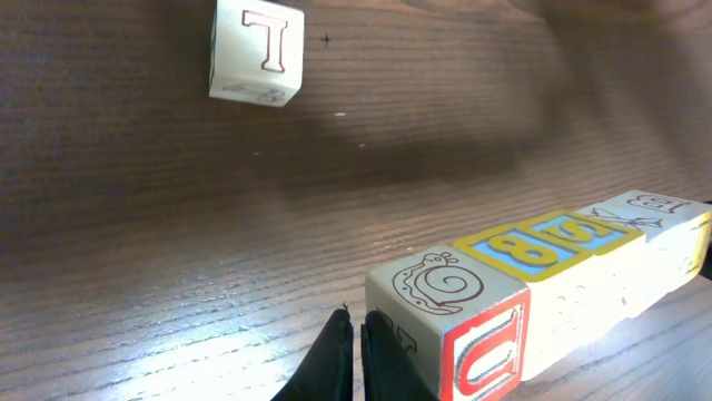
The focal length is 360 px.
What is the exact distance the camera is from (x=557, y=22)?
0.804ft

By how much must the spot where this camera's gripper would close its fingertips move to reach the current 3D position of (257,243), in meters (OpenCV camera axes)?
(-0.042, -0.016, 0.057)

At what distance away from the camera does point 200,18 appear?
0.144m

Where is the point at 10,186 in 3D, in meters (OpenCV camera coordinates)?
(-0.114, -0.005, 0.117)

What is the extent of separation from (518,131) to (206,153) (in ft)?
0.597

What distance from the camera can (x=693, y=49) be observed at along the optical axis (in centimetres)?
33.2

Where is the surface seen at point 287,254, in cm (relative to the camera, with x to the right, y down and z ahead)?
(-3.1, 2.3, 15.8)

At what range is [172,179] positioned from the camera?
0.138 meters

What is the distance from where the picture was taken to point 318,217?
0.541 ft

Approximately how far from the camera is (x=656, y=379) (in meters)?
0.293

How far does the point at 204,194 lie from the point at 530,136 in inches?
7.69

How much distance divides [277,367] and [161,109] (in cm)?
11.5

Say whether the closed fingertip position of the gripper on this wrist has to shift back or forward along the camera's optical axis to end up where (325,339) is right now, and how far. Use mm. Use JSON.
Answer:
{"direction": "back", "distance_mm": 19}

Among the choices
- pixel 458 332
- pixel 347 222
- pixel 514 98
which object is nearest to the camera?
pixel 458 332

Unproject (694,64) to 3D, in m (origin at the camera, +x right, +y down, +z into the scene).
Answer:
(0.312, -0.128, 0.333)

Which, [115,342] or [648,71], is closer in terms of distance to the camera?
[115,342]

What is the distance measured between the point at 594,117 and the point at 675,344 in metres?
0.215

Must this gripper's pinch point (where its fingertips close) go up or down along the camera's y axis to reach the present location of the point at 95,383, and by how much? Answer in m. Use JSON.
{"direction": "down", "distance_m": 0.030}

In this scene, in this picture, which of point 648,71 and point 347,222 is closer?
point 347,222

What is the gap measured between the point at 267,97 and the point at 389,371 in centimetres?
11.6

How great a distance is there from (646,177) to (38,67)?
0.387 m

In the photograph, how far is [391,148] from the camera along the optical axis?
0.183 m

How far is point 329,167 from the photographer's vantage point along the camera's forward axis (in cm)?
16.7

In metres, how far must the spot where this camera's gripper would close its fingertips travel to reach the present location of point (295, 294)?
0.070

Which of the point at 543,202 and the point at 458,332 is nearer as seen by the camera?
the point at 458,332

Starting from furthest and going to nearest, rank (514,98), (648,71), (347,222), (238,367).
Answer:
(648,71) > (514,98) > (347,222) > (238,367)

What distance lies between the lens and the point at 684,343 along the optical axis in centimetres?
31.5
